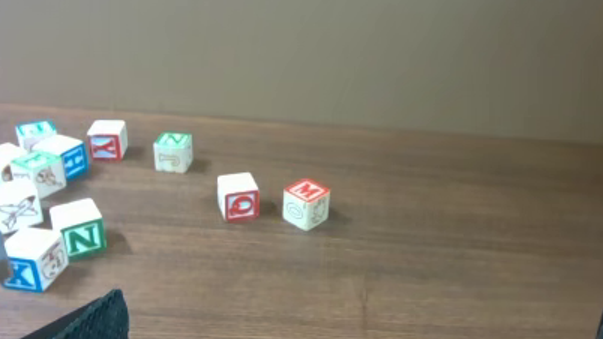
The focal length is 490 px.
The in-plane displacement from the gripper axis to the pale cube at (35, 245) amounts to 0.224m left and 0.128m down.
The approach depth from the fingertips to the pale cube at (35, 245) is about 0.196m.
